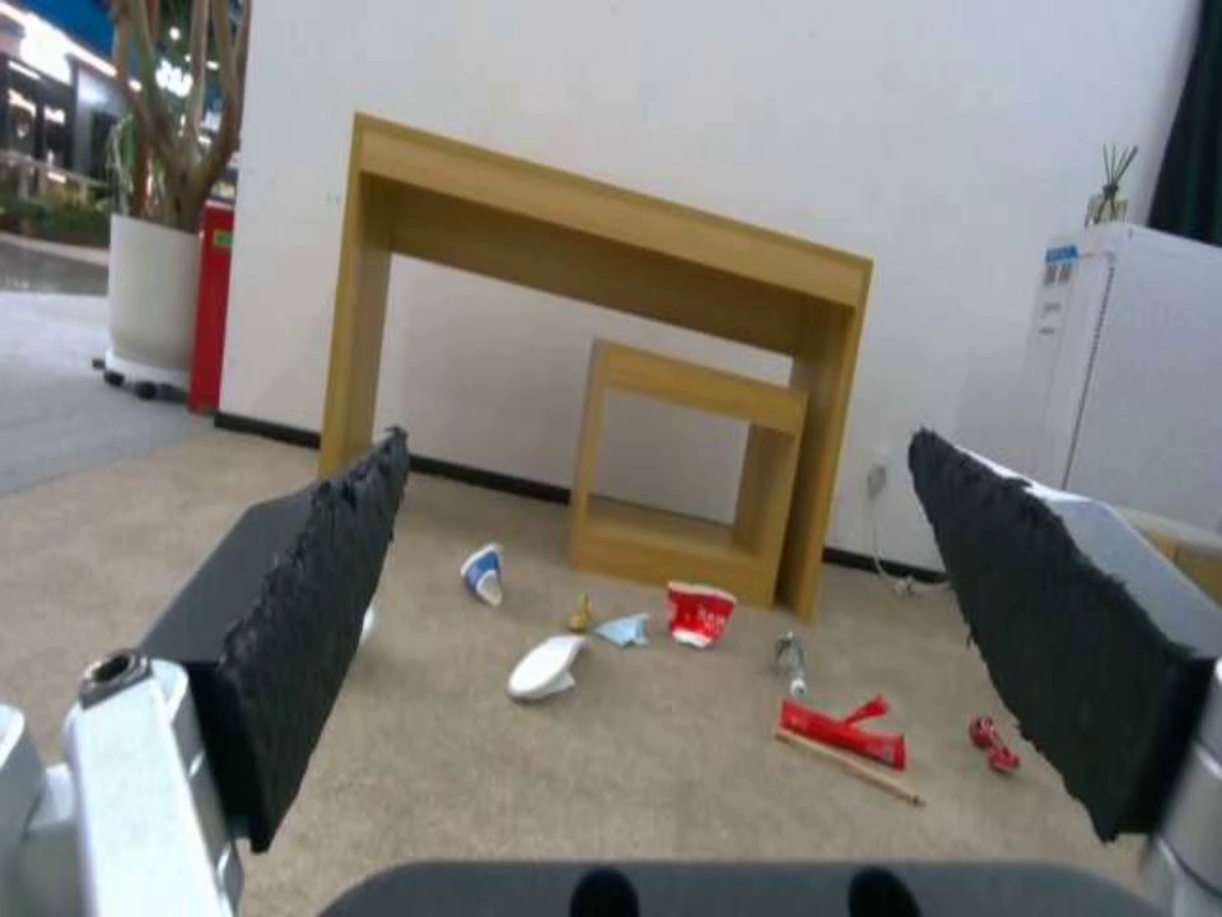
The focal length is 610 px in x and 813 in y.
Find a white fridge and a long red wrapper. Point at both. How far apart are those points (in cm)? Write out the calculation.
White fridge: at (1118, 422), depth ≈ 174.8 cm
Long red wrapper: at (803, 721), depth ≈ 111.5 cm
Gap across the image ≈ 120.0 cm
Depth gap = 174.8 − 111.5 = 63.3 cm
Straight-line distance = √(gap across the image² + depth gap²) = √(120.0² + 63.3²) = 135.7 cm
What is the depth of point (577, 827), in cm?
79.4
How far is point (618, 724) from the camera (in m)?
1.030
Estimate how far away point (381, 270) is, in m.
1.738
